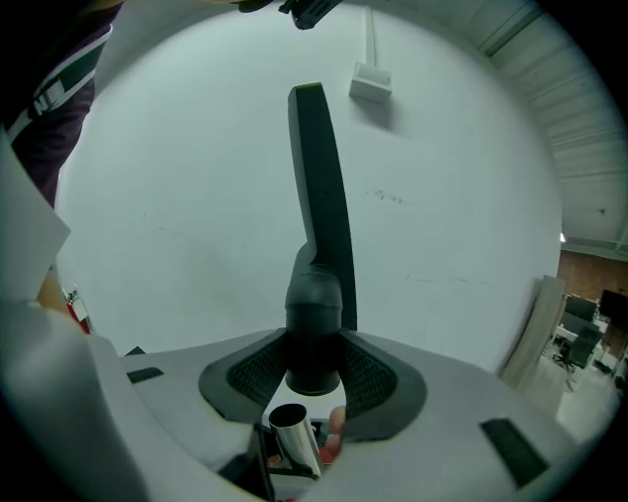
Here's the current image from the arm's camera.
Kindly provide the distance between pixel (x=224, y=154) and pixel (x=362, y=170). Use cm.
about 28.5cm
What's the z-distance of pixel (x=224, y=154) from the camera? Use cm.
about 25.7cm
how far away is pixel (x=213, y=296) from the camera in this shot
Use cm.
about 29.5cm
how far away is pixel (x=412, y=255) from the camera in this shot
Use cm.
about 27.3cm
